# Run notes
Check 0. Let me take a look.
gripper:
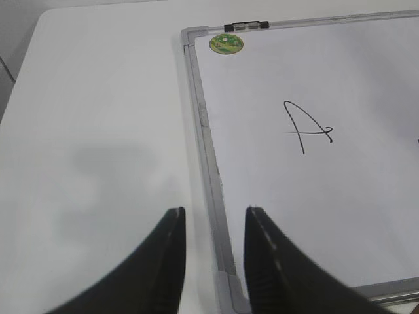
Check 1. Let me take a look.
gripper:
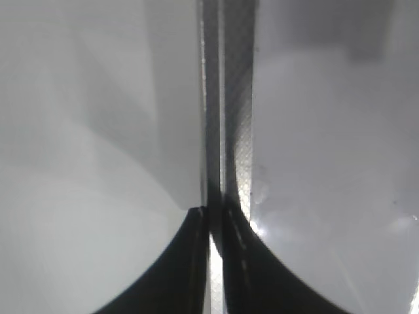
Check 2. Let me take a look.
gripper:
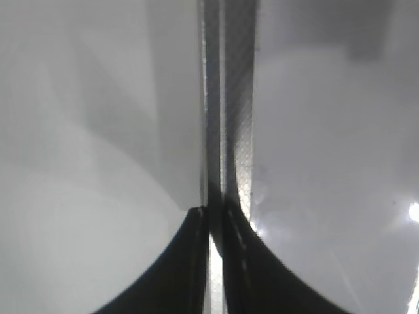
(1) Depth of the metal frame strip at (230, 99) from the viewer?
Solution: 0.113 meters
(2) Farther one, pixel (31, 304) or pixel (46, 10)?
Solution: pixel (31, 304)
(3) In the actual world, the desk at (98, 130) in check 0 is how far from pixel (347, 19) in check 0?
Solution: 0.475 meters
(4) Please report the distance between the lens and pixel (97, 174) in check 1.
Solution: 0.123 meters
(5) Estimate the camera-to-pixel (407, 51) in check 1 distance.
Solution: 0.109 meters
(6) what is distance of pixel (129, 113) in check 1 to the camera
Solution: 0.115 meters
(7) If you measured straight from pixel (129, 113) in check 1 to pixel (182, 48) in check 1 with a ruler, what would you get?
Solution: 0.030 meters
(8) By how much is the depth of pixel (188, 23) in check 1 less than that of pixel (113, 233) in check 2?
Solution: 0.033 meters
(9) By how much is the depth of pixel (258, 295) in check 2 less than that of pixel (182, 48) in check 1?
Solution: 0.038 meters
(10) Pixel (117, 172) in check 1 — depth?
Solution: 0.124 meters
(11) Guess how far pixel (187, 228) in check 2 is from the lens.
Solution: 0.098 meters
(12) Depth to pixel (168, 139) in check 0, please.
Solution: 0.412 meters
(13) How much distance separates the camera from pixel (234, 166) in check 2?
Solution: 0.123 meters
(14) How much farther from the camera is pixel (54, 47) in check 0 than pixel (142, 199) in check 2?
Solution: 0.401 meters
